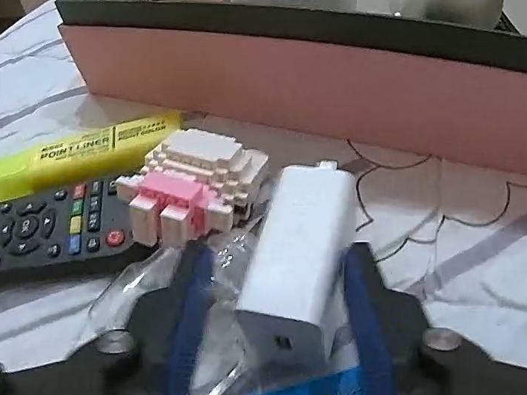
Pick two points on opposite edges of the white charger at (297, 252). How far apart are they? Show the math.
Real size ≈ 5.8 cm
Endpoints: (277, 362), (314, 166)
Size in the image = √((314 - 277)² + (362 - 166)²) = 199 px
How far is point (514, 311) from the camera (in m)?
0.123
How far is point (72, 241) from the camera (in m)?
0.158
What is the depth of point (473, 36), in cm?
13.4
